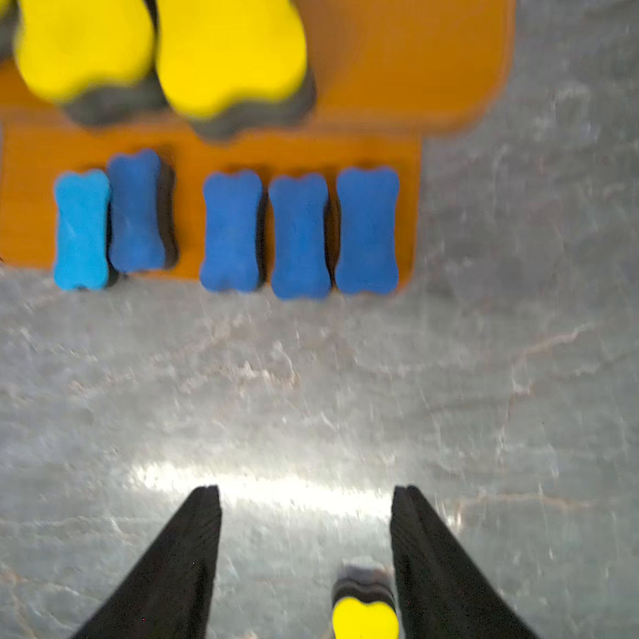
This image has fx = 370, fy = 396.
<question>How far in front of the end effector tip, along its axis, is the end blue eraser?</question>
<answer>About 15.0 cm along the axis.</answer>
<question>Check whether the end blue eraser lies right of the TCP. Yes or no?</question>
<answer>Yes</answer>
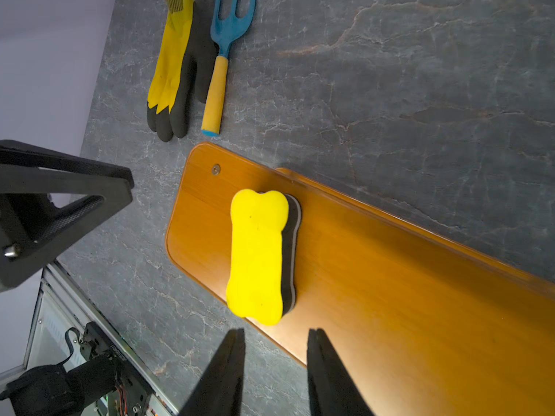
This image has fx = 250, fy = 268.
<question>How far in front of the end effector tip, along its axis, is the blue garden fork at pixel (224, 50)?</question>
<answer>About 33.6 cm along the axis.</answer>
<question>Check whether the blue garden fork at pixel (224, 50) lies right of the TCP. Yes or no?</question>
<answer>No</answer>
